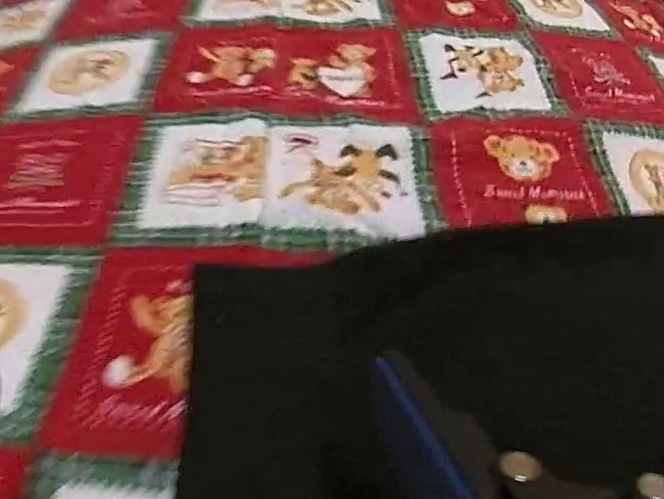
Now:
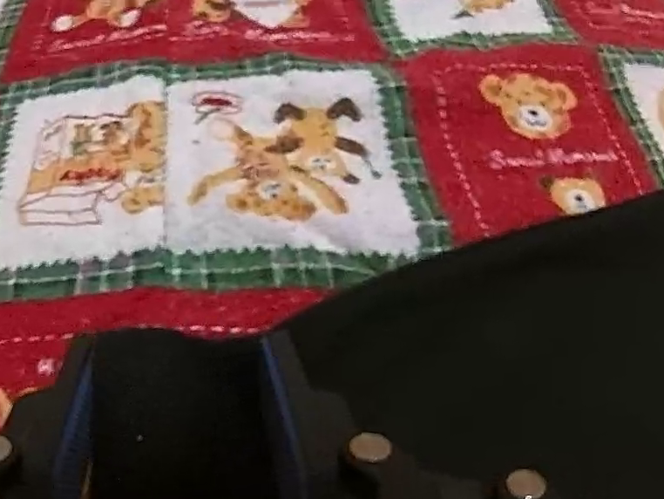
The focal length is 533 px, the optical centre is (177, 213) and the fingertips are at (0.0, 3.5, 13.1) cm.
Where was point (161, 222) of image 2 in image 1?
[259, 208]
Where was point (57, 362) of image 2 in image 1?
[183, 282]
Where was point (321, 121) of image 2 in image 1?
[371, 158]
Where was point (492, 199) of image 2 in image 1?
[481, 214]
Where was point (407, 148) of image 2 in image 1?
[426, 179]
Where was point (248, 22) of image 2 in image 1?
[329, 90]
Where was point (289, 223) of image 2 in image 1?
[342, 214]
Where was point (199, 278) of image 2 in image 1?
[280, 243]
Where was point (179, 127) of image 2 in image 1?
[275, 154]
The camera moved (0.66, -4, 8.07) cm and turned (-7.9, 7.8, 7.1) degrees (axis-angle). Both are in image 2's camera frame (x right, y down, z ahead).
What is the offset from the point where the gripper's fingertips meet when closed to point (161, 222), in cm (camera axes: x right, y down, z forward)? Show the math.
In image 1: (259, 208)
Lens distortion: small
With the camera's turn undone = (259, 208) rotated by (7.9, -7.8, -7.1) degrees = (181, 129)
Parallax in y = 129 - 222 = -93 px
Pixels from centre = 129 - 213 = -84 px
Depth = (focal length · move down - pixels from centre · move ahead) / parallax = (533 · (-4) - (-84) · 8.07) / (-93) = (-2132 - (-677.88)) / (-93) = -1454.12 / (-93) = 15.6 cm
Right of the camera = (x - centre x) · depth / focal length = (161 - 177) · 15.6 / 533 = -0.5 cm
Down from the camera = (y - centre y) · depth / focal length = (222 - 213) · 15.6 / 533 = 0.3 cm
Offset = (right, down, depth) - fingertips = (-0.5, 0.3, 15.6) - (0.0, 3.5, 13.1) = (-0.5, -3.2, 2.5) cm
Would the fingertips close on that exact spot? no
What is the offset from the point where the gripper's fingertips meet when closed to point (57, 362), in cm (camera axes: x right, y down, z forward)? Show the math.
In image 1: (183, 282)
Lens distortion: small
With the camera's turn undone = (183, 282) rotated by (7.9, -7.8, -7.1) degrees = (114, 212)
Parallax in y = 212 - 362 = -150 px
Pixels from centre = 212 - 213 = -1 px
Depth = (focal length · move down - pixels from centre · move ahead) / parallax = (533 · (-4) - (-1) · 8.07) / (-150) = (-2132 - (-8.07)) / (-150) = -2123.93 / (-150) = 14.2 cm
Right of the camera ≈ -3.3 cm
Down from the camera ≈ 4.1 cm
Offset = (right, down, depth) - fingertips = (-3.3, 4.1, 14.2) - (0.0, 3.5, 13.1) = (-3.3, 0.6, 1.1) cm
Would the fingertips close on that exact spot? maybe
